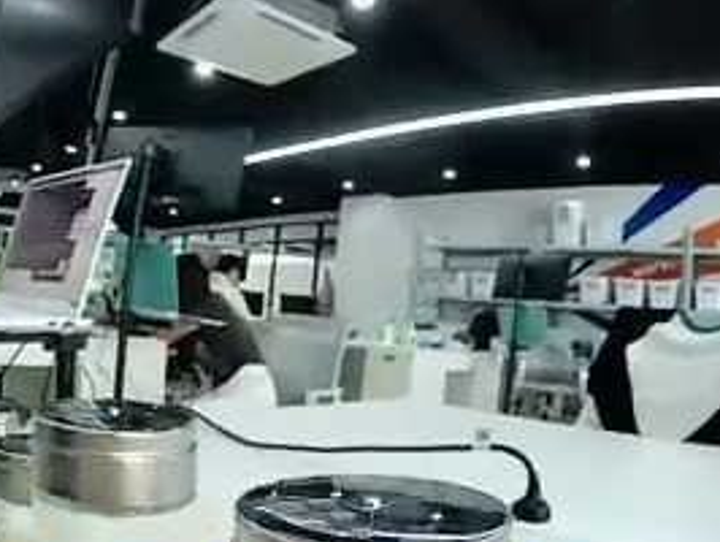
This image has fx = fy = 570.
<question>What's the straight distance from the spot at pixel (239, 475) over to the spot at pixel (621, 234) (m)?</question>
<answer>5.28 meters</answer>
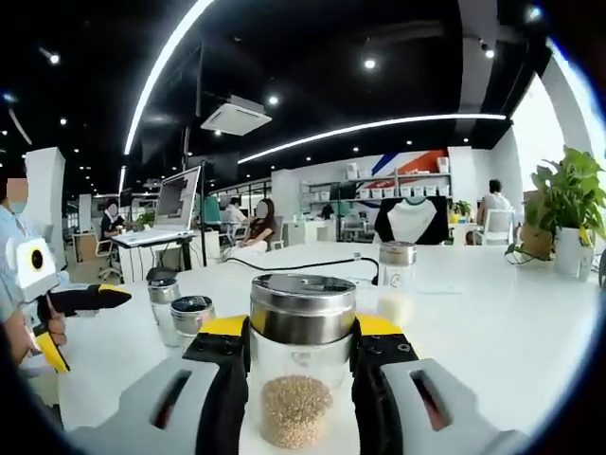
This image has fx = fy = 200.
<question>What's the straight distance from the spot at pixel (274, 344) over to the spot at pixel (401, 163) (m)?</question>
<answer>5.45 meters</answer>
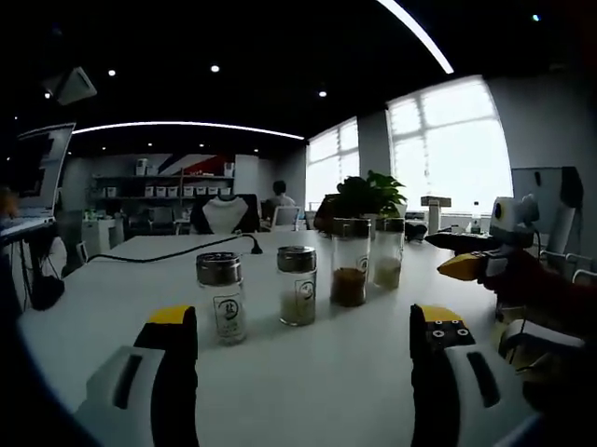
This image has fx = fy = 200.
<question>What's the straight distance from the potted plant @ (368, 196) over to the spot at pixel (430, 255) (m)?</question>
<answer>0.49 meters</answer>
